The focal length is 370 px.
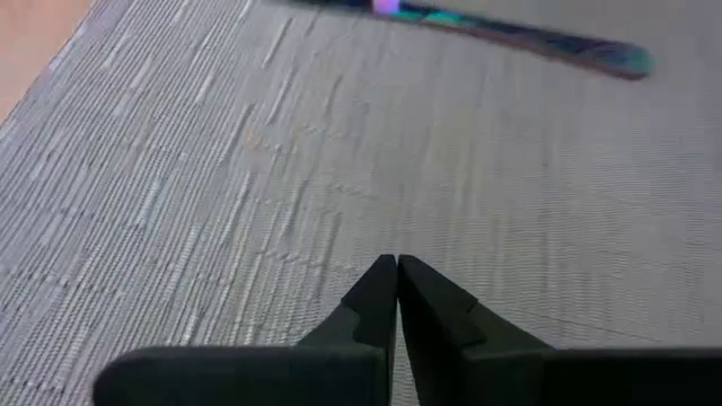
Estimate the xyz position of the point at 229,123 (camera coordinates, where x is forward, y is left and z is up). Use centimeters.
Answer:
(16.1, 5.9, 3.7)

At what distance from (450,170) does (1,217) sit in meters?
0.176

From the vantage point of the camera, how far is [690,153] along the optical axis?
7.05 inches

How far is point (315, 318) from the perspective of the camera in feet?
0.427

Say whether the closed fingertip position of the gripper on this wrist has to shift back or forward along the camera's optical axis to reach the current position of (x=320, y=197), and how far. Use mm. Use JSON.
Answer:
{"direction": "forward", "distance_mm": 40}

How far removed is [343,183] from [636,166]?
140 millimetres

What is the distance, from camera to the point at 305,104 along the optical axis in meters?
0.169

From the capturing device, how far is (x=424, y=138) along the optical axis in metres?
0.167

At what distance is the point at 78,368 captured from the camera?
117 mm

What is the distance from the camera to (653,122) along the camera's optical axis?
18.5cm

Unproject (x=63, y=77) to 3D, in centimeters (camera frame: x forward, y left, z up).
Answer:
(16.3, 13.6, 5.9)

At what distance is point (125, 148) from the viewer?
15.1 centimetres

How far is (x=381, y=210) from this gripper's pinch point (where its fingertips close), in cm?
4.4

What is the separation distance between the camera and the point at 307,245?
0.141 metres

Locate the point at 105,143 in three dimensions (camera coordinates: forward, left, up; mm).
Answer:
(151, 108, 27)

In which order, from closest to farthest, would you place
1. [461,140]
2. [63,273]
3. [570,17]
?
[63,273] < [461,140] < [570,17]

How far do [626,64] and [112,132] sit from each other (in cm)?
25.9

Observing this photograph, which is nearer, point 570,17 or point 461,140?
point 461,140

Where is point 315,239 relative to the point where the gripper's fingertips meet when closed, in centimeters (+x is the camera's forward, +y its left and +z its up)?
(3.3, 2.9, 0.6)

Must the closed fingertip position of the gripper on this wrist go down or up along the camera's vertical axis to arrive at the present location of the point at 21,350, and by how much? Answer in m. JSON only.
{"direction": "down", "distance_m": 0.028}

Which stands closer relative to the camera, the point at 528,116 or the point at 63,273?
the point at 63,273

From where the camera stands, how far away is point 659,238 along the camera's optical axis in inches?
6.20

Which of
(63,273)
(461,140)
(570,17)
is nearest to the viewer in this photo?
(63,273)

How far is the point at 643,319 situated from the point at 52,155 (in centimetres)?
24.6

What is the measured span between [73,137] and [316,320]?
128mm

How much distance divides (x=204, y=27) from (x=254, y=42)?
0.027 metres
